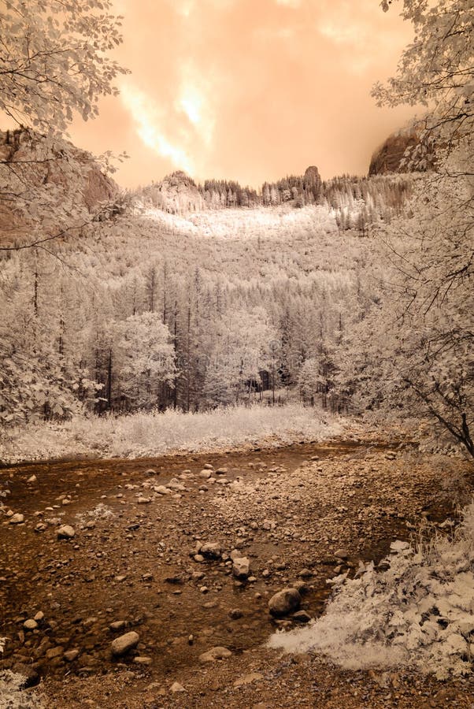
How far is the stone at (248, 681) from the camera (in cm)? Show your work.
Edges: (233, 685), (262, 675)
Real span: about 34.0 cm
Span in pixels = sqrt((262 - 233)^2 + (685 - 675)^2) = 31 px
Focal length: about 360 px
Depth = focal length * real span / span in pixels = 360 * 34.0 / 31 = 394.8 cm
